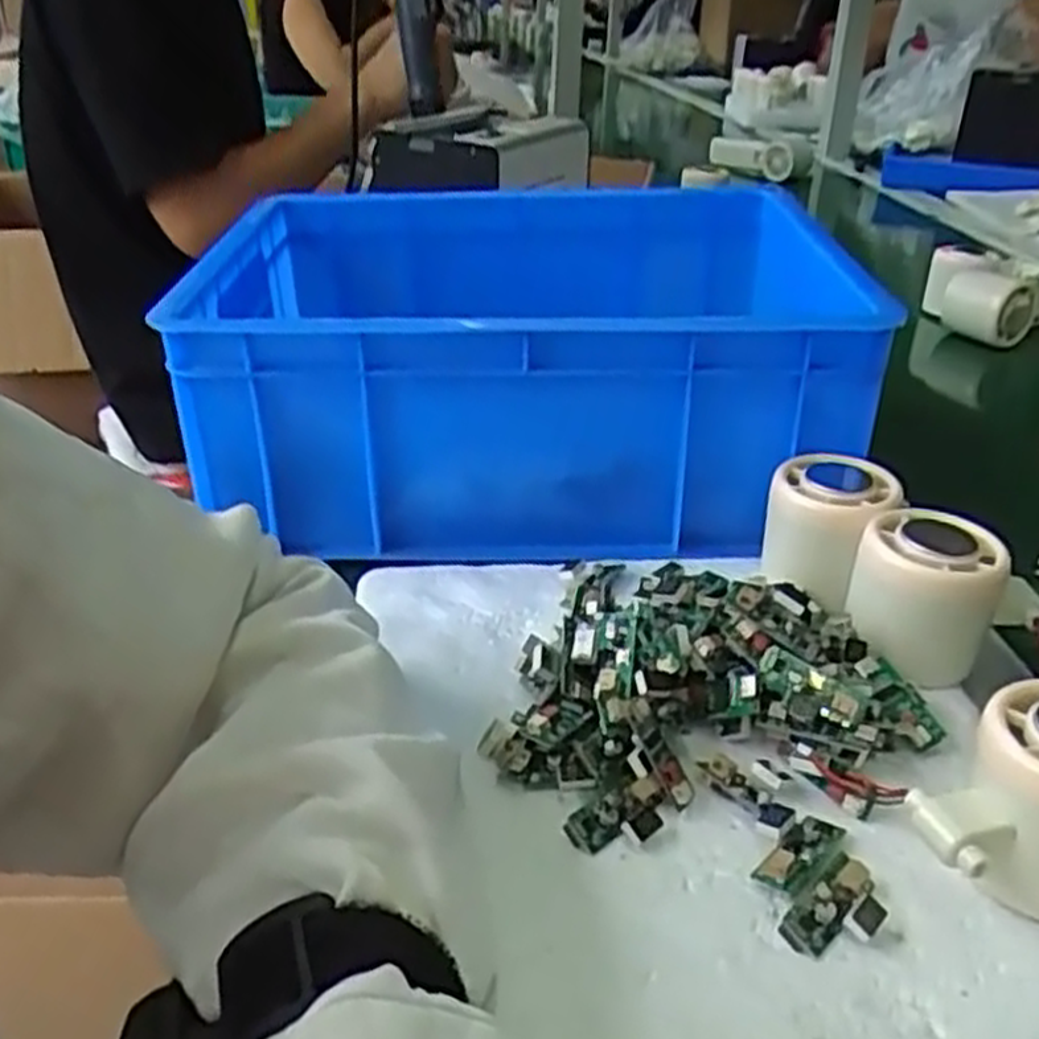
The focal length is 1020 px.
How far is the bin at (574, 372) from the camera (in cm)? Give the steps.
Edge pixels: (153, 329), (905, 310)
True span ≈ 42.5 cm
Span in pixels = √((905 − 153)² + (329 − 310)²) = 752 px
Distance from the camera = focal length × true span / span in pixels = 1020 × 42.5 / 752 = 57.6 cm
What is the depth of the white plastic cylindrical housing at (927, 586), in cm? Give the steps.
Edge pixels: (966, 519), (902, 677)
True span ≈ 7.0 cm
Span in pixels = √((966 − 902)² + (677 − 519)²) = 170 px
Distance from the camera = focal length × true span / span in pixels = 1020 × 7.0 / 170 = 42.0 cm
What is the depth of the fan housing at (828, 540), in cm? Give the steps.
Edge pixels: (866, 459), (799, 589)
True span ≈ 6.7 cm
Span in pixels = √((866 − 799)² + (589 − 459)²) = 146 px
Distance from the camera = focal length × true span / span in pixels = 1020 × 6.7 / 146 = 46.8 cm
